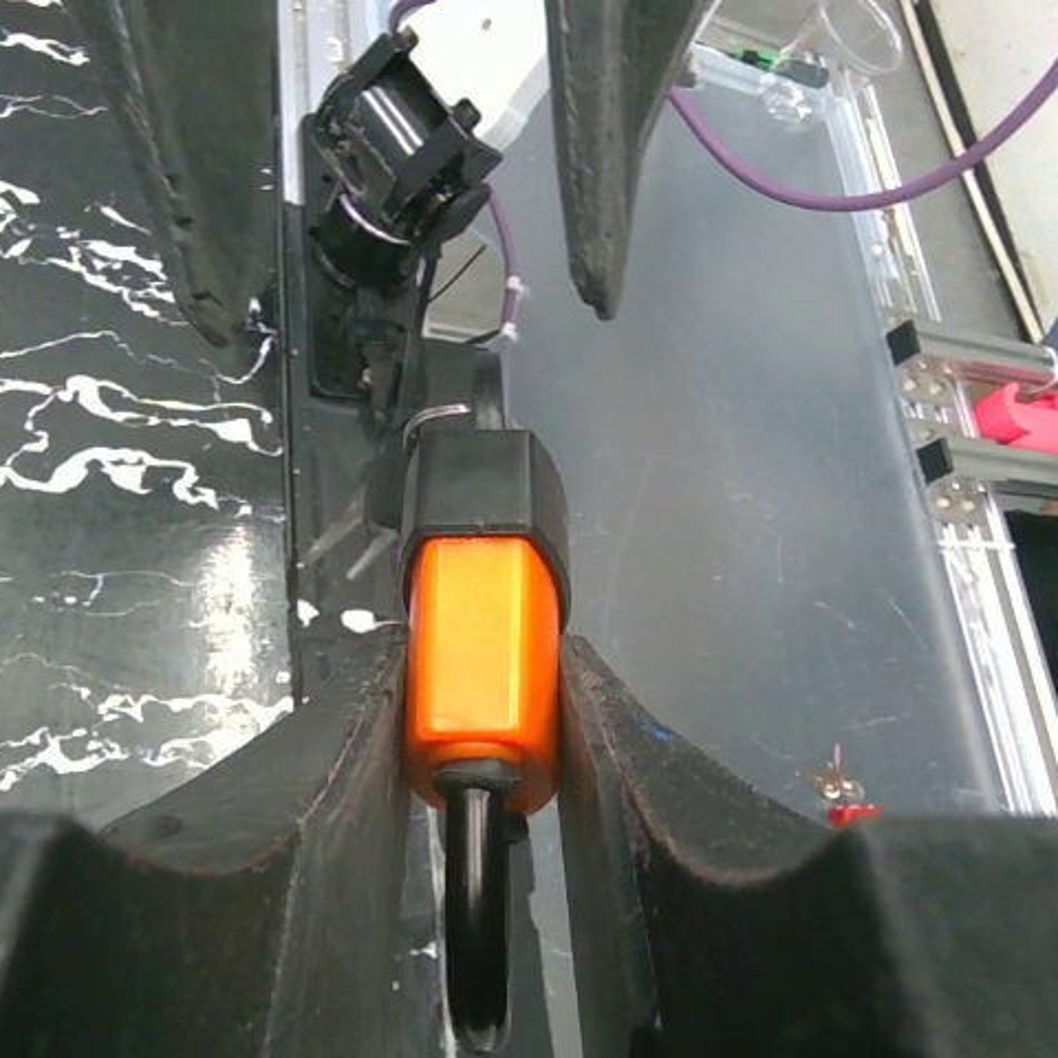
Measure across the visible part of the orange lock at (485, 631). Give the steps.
Physical size ≈ 2.6 cm
Opposite edges: (481, 760), (488, 539)
Size in the image = √((488 - 481)² + (760 - 539)²) = 221 px
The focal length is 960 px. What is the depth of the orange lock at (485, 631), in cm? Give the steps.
Depth = focal length × physical size / size in the image = 960 × 2.6 / 221 = 11.3 cm
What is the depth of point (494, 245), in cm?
63.5
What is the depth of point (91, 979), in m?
0.039
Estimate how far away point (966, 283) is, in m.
2.315
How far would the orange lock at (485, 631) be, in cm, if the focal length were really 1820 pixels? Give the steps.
Depth = focal length × physical size / size in the image = 1820 × 2.6 / 221 = 21.4 cm
